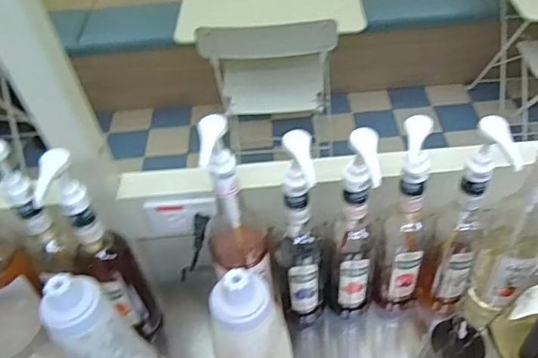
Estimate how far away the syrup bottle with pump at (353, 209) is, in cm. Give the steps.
Edges: (364, 127), (347, 314)
Actual size ≈ 25.9 cm
Size in the image = √((364 - 347)² + (314 - 127)²) = 188 px
Focal length ≈ 500 px
Depth = focal length · actual size / size in the image = 500 · 25.9 / 188 = 68.9 cm
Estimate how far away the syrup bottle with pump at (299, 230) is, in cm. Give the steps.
Edges: (288, 132), (307, 325)
Actual size ≈ 27.1 cm
Size in the image = √((307 - 288)² + (325 - 132)²) = 194 px
Depth = focal length · actual size / size in the image = 500 · 27.1 / 194 = 69.8 cm
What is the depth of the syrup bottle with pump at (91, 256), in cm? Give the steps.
Edges: (39, 161), (156, 339)
Actual size ≈ 29.4 cm
Size in the image = √((156 - 39)² + (339 - 161)²) = 213 px
Depth = focal length · actual size / size in the image = 500 · 29.4 / 213 = 69.0 cm
